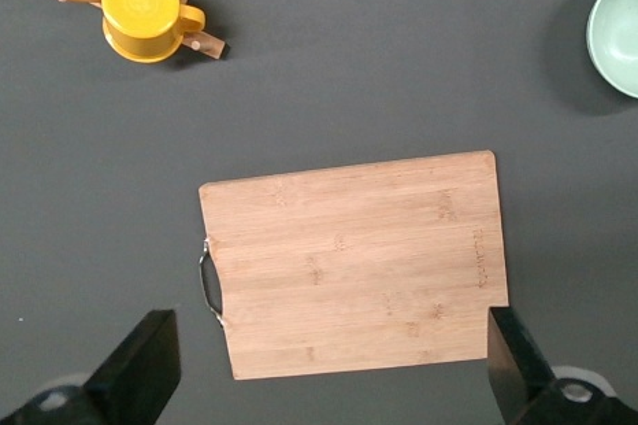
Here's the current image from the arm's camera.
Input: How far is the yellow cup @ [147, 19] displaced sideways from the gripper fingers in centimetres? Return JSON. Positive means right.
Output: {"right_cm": -19.0}
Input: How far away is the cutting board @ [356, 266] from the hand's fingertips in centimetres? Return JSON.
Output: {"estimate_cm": 44.0}
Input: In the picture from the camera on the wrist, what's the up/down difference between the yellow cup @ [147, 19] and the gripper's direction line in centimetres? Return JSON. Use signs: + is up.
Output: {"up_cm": 14.4}
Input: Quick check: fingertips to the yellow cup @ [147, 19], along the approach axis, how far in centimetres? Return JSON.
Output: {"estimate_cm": 32.6}
